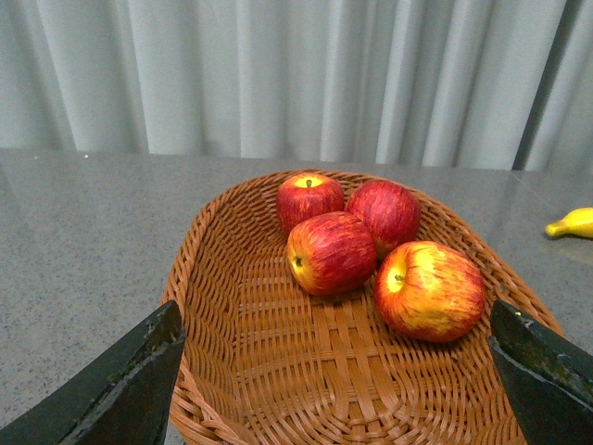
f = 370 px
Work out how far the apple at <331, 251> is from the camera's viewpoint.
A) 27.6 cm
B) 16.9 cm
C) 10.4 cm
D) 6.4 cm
A
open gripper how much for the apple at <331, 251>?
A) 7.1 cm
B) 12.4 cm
A
